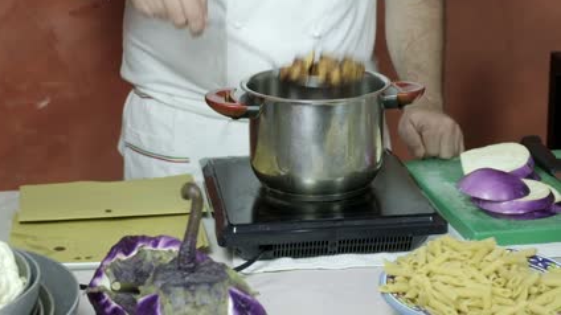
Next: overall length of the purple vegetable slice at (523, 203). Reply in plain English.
Maybe 0.11 metres.
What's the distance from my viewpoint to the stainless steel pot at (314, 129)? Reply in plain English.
I'd say 1.92 metres.
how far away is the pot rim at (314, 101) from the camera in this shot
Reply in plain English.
About 1.90 metres.
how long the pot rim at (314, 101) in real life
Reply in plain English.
About 0.20 metres, I think.
